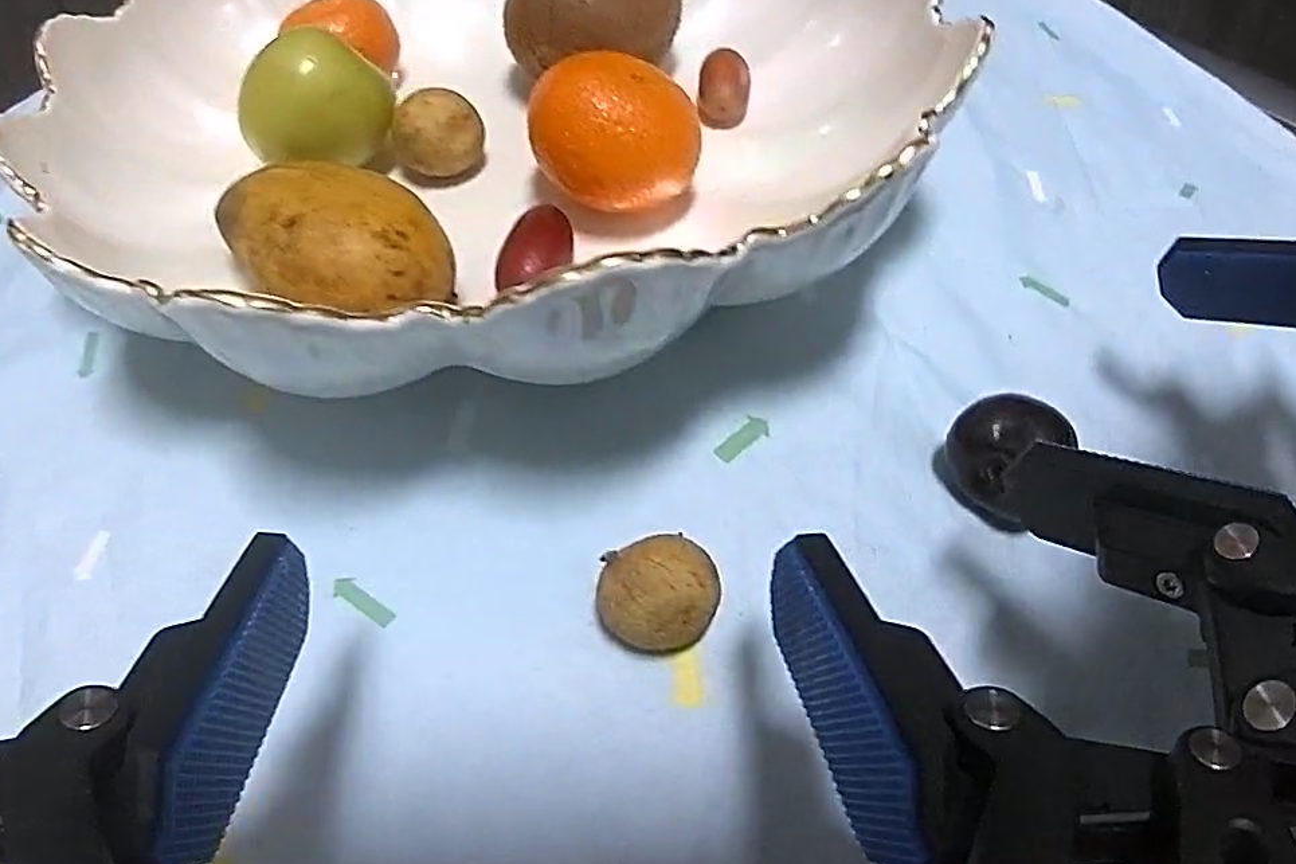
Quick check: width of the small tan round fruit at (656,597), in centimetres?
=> 2.2 centimetres.
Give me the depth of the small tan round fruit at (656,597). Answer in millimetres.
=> 139 millimetres.
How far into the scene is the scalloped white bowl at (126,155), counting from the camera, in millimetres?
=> 233 millimetres.
